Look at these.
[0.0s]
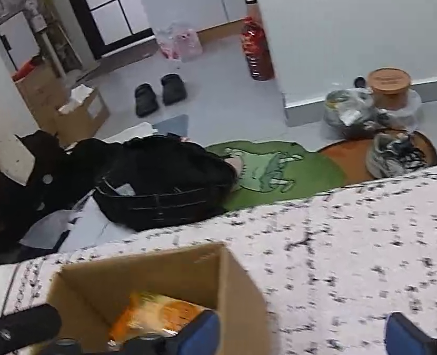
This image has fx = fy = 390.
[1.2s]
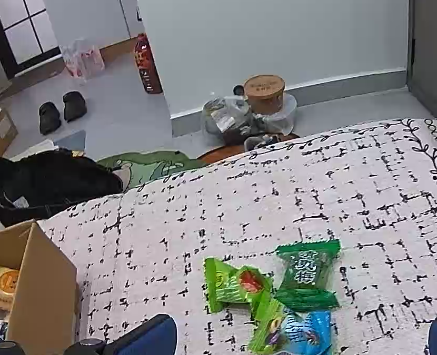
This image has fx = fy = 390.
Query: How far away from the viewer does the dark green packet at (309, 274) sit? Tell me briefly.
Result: Depth: 0.3 metres.
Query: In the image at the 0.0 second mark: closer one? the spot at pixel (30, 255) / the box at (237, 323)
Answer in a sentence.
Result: That's the box at (237, 323).
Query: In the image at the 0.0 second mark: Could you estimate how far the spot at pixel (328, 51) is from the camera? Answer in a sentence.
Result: The depth is 1.2 metres.
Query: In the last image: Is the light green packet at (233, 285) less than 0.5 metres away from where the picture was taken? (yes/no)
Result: yes
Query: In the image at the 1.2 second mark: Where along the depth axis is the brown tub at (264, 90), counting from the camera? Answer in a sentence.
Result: It's roughly 1.3 metres from the lens.
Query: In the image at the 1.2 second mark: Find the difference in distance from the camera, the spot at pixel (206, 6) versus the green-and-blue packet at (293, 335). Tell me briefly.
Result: 1.0 metres.
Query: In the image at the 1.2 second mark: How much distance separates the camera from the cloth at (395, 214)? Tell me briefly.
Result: Around 0.3 metres.
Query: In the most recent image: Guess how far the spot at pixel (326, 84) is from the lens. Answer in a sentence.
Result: I'd say 1.4 metres.
